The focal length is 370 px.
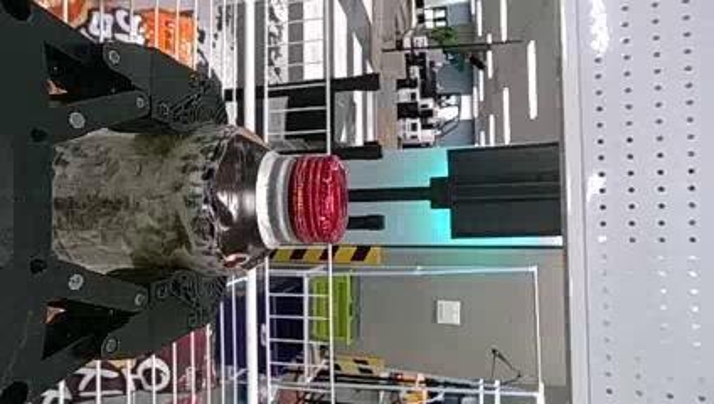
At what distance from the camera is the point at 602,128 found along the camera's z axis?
34.9 centimetres

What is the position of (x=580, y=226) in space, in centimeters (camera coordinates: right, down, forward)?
(21.6, 2.5, 35.2)

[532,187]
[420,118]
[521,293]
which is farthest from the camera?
[420,118]

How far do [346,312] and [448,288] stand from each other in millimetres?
567

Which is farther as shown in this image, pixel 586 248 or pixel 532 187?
pixel 532 187

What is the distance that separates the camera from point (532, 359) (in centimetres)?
177.3

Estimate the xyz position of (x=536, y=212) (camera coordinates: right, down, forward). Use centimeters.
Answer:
(60.1, 4.2, 121.8)

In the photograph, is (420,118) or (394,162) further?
(420,118)

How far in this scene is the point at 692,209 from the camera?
13.16 inches

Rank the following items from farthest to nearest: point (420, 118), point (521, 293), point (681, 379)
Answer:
point (420, 118)
point (521, 293)
point (681, 379)

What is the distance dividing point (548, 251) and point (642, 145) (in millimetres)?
1654

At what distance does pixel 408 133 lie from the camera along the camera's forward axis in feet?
27.172

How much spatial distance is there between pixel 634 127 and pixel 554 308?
5.673ft

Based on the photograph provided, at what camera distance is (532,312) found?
5.855 feet

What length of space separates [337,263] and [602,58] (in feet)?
5.867

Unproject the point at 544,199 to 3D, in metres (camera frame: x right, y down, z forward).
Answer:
(0.624, -0.003, 1.208)

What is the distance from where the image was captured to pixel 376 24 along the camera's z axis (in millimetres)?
6302

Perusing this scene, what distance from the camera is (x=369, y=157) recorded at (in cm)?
155.3

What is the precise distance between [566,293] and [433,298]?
64.48 inches

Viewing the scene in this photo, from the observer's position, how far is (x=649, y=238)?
34.0cm

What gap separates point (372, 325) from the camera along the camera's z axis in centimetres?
199.8

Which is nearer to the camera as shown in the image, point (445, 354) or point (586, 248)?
point (586, 248)

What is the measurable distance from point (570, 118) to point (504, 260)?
1655mm
